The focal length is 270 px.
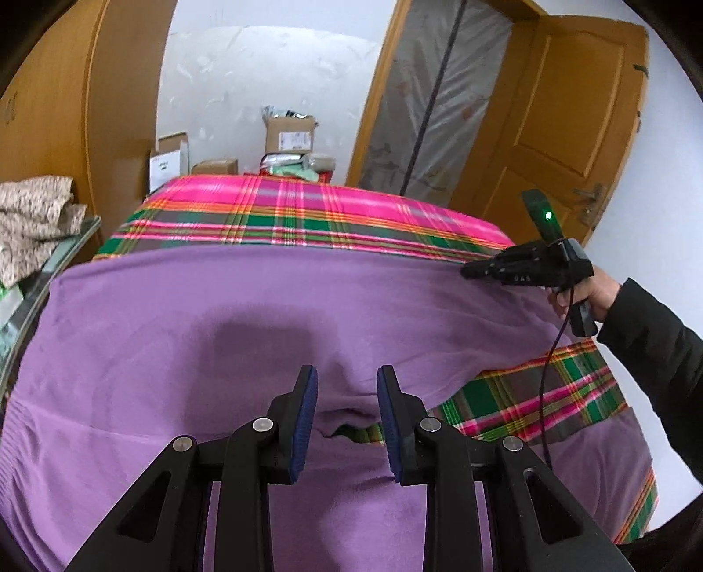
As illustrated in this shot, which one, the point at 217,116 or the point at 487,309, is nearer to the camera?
the point at 487,309

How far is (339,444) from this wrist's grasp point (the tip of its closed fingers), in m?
0.054

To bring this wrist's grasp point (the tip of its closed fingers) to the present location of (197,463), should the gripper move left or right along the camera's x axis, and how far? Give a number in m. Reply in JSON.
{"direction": "left", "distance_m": 0.045}

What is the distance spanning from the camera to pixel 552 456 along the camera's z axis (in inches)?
6.52

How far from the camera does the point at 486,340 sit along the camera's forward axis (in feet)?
0.861

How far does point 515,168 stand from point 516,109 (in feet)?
1.295

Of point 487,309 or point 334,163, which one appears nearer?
point 487,309

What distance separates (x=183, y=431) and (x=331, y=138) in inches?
49.28

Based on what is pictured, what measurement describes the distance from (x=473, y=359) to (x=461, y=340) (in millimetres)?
25

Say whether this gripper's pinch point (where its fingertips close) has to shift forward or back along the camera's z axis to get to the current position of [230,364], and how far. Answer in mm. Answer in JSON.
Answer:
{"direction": "forward", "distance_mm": 42}

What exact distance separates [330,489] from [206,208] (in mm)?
378

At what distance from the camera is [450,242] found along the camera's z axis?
0.444 metres

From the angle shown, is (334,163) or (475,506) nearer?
(475,506)

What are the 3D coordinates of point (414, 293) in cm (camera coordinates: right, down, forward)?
(7.0, -1.1, 28.8)

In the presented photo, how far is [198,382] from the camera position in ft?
0.502

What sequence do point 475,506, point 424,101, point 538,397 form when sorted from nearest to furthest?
1. point 475,506
2. point 538,397
3. point 424,101

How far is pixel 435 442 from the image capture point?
2.71 inches

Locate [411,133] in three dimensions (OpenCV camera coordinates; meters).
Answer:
(0.364, -1.005, 1.352)

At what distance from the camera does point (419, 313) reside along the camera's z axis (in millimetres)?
263

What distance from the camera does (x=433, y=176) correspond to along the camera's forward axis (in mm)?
1581

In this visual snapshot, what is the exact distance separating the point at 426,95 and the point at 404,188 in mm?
635

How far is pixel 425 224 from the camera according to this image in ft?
1.543

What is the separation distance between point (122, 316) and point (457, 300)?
34.1 centimetres

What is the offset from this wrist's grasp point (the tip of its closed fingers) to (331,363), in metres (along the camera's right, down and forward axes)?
(-0.013, 0.010, 0.068)

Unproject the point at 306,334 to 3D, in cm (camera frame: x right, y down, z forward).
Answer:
(-3.5, 2.5, 21.2)

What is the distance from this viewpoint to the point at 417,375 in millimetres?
208

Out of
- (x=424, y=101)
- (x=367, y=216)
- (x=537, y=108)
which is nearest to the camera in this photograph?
(x=367, y=216)
